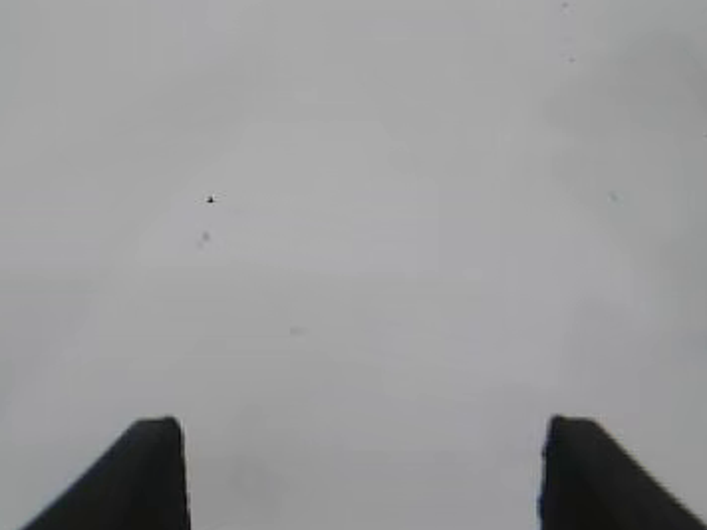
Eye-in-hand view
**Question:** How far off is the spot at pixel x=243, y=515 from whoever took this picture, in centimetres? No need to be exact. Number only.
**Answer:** 35

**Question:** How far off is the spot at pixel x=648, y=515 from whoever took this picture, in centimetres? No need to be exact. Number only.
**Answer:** 10

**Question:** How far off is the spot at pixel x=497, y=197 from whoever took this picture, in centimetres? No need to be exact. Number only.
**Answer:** 43

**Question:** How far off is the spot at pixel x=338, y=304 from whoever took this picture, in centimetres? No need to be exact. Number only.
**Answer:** 40

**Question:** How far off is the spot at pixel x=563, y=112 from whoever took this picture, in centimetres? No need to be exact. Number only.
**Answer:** 46

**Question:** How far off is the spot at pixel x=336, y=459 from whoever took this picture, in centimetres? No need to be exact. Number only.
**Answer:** 36

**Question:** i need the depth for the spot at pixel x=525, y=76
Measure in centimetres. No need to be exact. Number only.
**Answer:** 48

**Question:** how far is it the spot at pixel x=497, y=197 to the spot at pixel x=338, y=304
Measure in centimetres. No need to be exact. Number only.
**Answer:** 9

